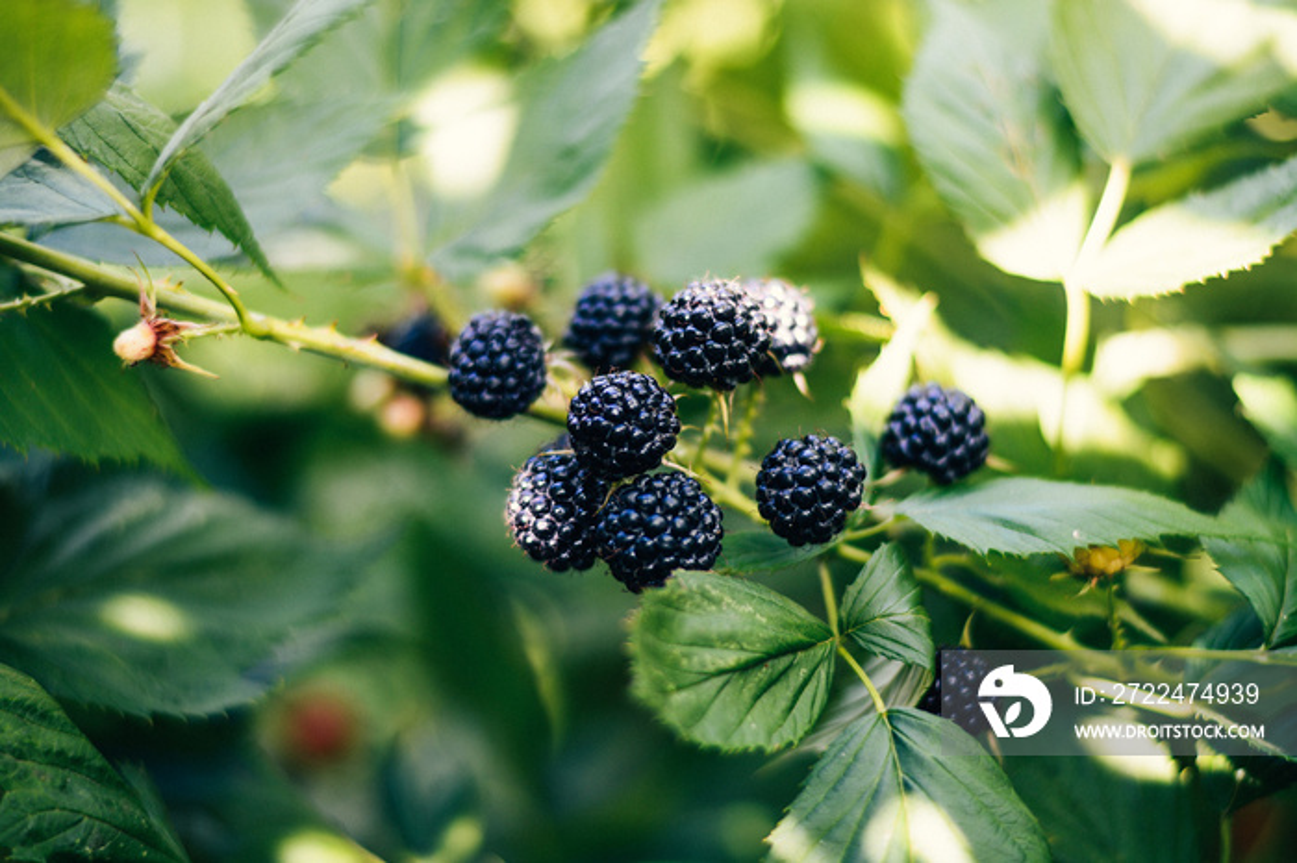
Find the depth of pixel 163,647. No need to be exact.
That's 17cm.
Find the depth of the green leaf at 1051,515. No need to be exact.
That's 13cm.
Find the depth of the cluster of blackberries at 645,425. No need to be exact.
That's 13cm.
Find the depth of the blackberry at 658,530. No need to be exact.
That's 13cm.
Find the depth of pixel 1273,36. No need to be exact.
That's 16cm.
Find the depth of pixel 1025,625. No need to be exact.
That's 15cm.
